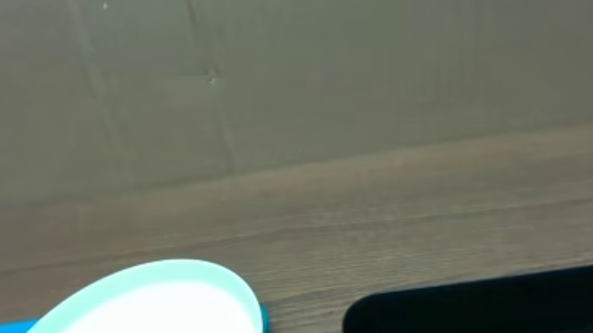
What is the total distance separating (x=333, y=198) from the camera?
54.4 cm

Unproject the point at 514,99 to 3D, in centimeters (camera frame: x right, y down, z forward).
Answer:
(24.8, -7.6, 58.7)

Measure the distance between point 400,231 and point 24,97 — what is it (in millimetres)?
484

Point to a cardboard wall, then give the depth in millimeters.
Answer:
(305, 23), 572 millimeters

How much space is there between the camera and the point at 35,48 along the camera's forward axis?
611 millimetres

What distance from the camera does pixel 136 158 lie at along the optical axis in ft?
2.162

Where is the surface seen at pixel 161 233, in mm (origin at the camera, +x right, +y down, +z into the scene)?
(-143, 71, 549)

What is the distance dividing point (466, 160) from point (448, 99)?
7.7 centimetres

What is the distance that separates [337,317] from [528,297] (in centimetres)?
13.2

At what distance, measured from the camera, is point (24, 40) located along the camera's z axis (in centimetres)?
60.7

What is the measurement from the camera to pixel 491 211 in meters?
0.463

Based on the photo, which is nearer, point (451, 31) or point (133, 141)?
point (451, 31)

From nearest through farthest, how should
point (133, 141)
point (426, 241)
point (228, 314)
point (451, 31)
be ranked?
1. point (228, 314)
2. point (426, 241)
3. point (451, 31)
4. point (133, 141)

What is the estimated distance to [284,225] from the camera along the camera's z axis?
512 millimetres

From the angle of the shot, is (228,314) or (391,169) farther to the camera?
(391,169)

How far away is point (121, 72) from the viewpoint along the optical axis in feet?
2.014

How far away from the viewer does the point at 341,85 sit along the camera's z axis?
59.8 cm

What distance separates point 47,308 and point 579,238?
0.457 metres
